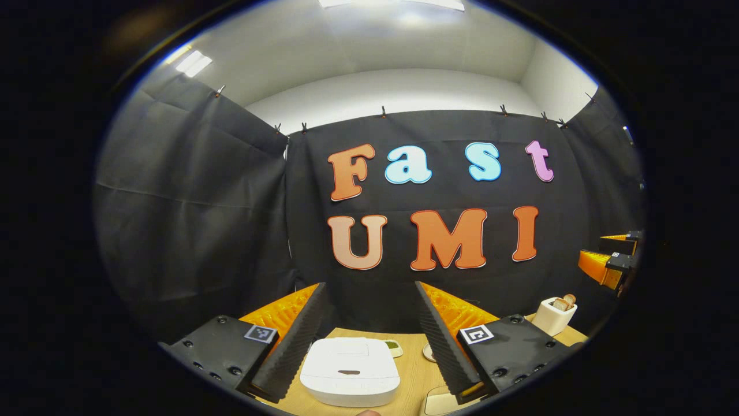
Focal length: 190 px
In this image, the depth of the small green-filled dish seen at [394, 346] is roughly 59 cm.
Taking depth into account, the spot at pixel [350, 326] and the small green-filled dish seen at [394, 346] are 41 cm apart.
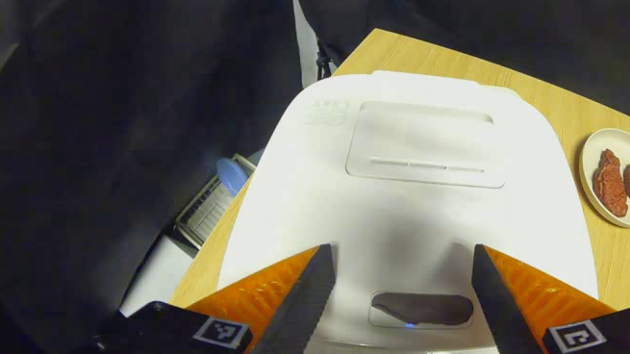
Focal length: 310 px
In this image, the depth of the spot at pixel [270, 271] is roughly 14 cm.
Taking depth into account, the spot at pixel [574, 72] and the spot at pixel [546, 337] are 66 cm apart.
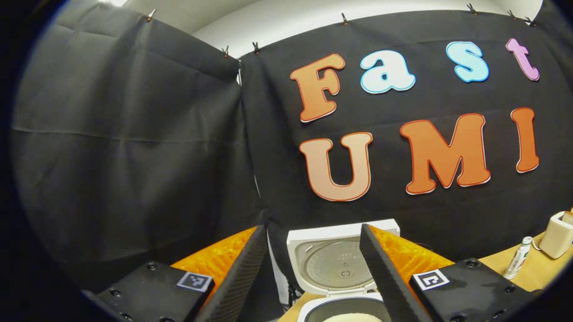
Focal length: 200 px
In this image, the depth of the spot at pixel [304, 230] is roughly 39 cm.
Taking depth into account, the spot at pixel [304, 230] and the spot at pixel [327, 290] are 23 cm apart.
